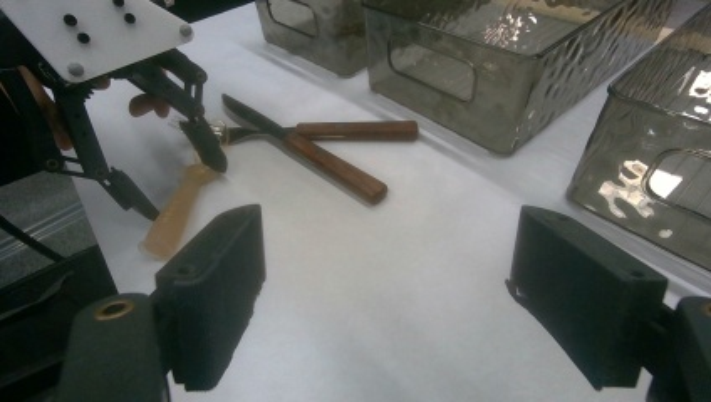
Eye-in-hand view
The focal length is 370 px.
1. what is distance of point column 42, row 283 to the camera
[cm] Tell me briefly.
The camera is 36.9 centimeters from point column 42, row 283.
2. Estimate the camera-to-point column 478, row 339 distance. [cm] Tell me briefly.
That's 17.7 centimeters.
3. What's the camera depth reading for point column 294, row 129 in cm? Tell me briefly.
Maybe 29.8 centimeters.
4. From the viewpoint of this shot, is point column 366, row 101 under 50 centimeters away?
yes
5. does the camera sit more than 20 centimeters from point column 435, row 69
yes
